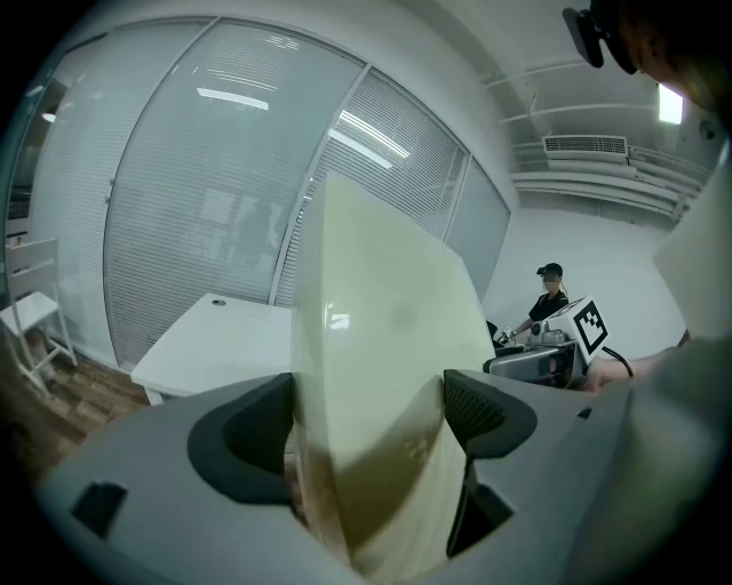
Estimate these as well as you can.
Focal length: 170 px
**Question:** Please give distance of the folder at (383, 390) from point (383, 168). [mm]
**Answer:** Roughly 1138 millimeters

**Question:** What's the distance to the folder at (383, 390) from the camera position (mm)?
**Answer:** Roughly 82 millimeters

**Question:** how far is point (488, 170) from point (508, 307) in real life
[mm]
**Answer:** Roughly 1493 millimeters

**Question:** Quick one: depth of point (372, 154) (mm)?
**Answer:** Roughly 842 millimeters

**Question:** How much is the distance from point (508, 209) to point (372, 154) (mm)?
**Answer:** Roughly 1847 millimeters

